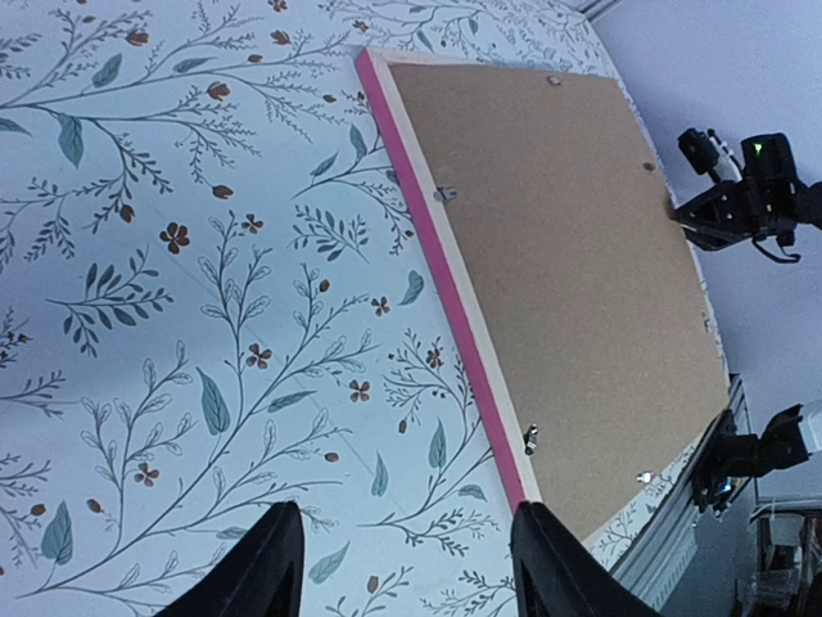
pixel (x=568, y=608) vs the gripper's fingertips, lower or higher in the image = lower
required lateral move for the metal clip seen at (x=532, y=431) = right
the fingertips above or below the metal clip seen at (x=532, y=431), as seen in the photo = below
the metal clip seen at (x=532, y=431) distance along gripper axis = 16.4 cm
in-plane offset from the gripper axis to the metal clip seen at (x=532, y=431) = right by 8.8 cm; down by 12.1 cm
